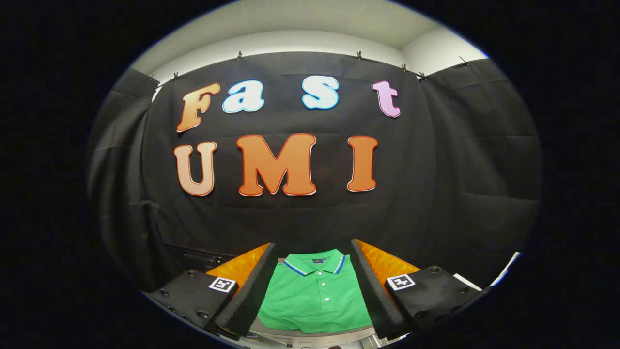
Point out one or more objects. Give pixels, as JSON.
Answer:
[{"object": "folded green polo shirt", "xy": [315, 300]}]

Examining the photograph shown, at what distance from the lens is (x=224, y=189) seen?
66.9cm

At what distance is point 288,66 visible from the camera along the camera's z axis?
66.5cm

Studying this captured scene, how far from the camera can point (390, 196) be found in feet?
2.579

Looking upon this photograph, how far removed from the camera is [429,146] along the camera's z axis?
2.650 ft

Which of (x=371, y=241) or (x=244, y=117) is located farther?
(x=371, y=241)

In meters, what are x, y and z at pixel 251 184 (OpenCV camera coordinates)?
(-0.293, 0.042, 0.683)

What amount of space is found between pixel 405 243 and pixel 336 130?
0.928 meters

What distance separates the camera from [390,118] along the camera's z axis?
0.772m

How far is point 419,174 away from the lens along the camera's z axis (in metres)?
0.806

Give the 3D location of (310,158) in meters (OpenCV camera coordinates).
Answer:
(-0.017, -0.099, 0.716)

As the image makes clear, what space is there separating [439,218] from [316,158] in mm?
931

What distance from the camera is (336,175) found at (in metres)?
0.740

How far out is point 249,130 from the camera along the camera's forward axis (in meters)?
0.668

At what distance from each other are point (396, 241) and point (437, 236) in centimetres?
33.0

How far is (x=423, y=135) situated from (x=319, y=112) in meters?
0.696

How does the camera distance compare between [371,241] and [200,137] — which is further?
[371,241]
